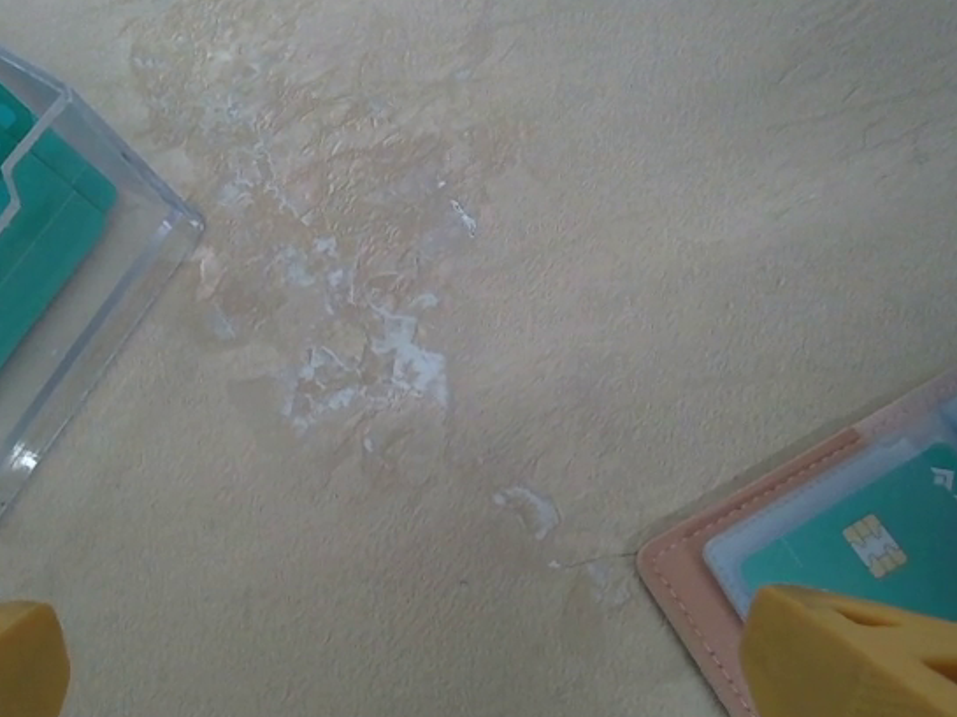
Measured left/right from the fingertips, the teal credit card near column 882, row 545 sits 4.0in to the right.
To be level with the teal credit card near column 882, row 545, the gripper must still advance 1.7in.
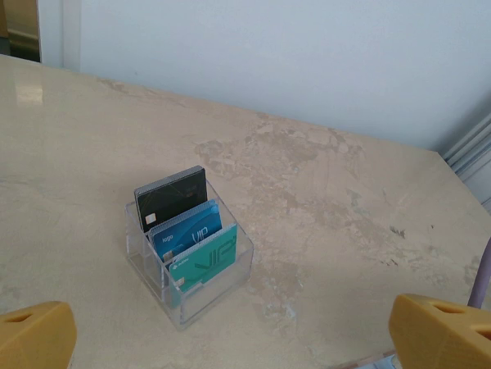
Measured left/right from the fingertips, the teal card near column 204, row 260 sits 0.9in to the left.
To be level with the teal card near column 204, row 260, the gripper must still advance 7.6in.
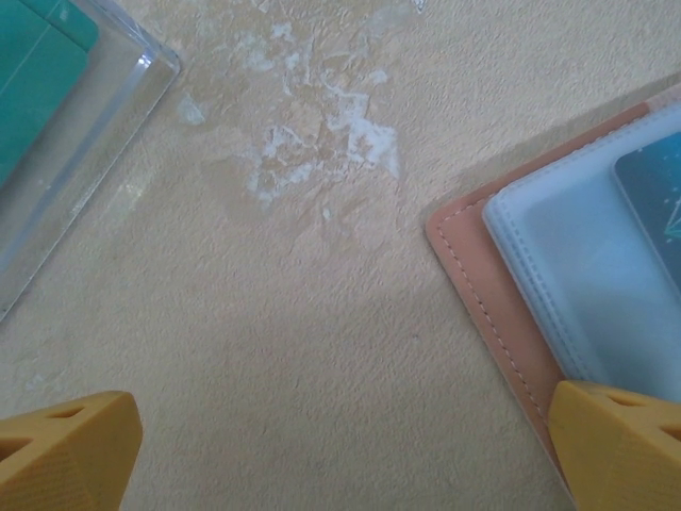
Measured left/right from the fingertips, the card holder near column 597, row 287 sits 2.3in to the right.
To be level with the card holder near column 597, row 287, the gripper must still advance 0.4in.
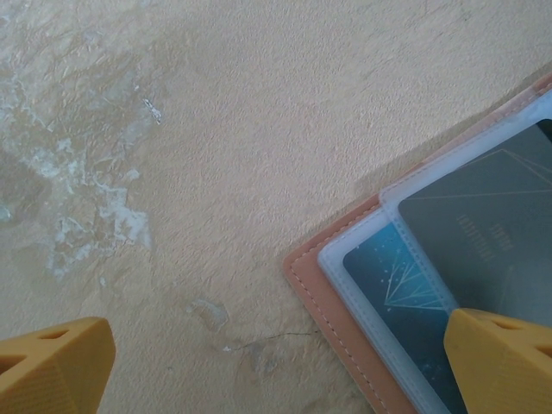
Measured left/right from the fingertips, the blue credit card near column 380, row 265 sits 1.3in to the right.
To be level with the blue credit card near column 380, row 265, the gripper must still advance 0.6in.
